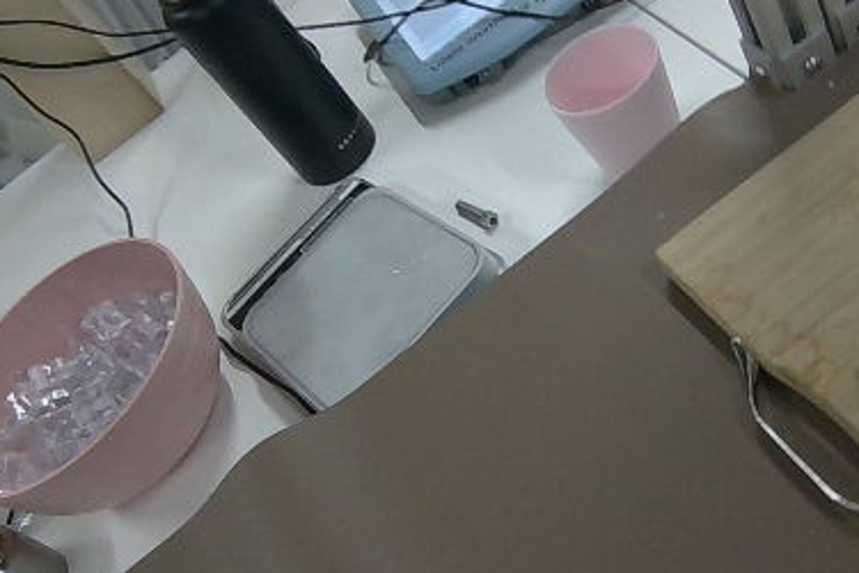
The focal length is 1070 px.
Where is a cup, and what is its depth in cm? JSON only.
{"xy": [608, 90], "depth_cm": 66.7}
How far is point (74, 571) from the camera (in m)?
0.699
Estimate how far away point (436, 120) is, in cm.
83.0
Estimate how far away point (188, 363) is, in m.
0.656
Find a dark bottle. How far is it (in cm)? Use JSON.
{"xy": [221, 12], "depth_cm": 72.3}
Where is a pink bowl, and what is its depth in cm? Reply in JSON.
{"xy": [166, 413], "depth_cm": 64.4}
